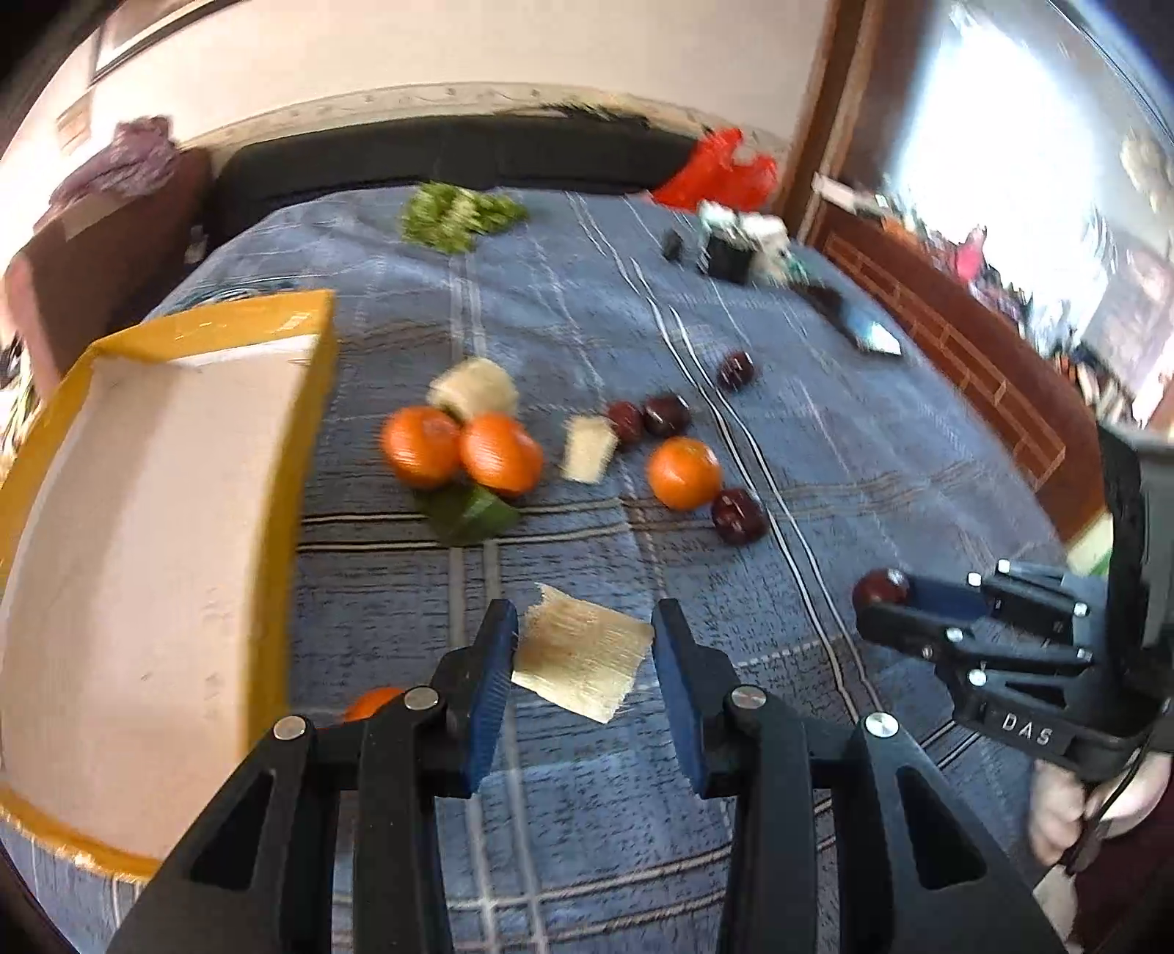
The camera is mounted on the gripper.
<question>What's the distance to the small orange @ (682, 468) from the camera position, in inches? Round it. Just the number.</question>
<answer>8</answer>
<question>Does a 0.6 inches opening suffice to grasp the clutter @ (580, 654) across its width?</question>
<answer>no</answer>
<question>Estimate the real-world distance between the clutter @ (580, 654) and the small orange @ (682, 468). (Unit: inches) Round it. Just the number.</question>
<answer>4</answer>
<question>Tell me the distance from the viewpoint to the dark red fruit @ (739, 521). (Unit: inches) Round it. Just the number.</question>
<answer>8</answer>
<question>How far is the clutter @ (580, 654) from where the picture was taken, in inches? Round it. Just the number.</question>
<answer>5</answer>
